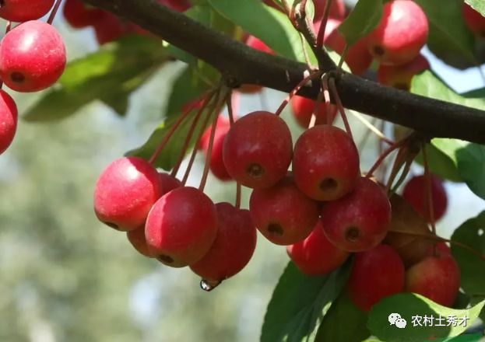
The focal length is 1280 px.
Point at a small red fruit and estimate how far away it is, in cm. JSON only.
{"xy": [228, 246], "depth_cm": 32.4}
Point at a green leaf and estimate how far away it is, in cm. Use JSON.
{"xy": [101, 78], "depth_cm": 43.2}
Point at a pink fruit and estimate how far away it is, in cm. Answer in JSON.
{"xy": [181, 227], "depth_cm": 31.3}
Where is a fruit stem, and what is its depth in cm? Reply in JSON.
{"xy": [191, 134], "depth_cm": 34.7}
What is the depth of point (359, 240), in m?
0.31
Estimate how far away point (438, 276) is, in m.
0.34
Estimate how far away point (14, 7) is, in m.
0.30
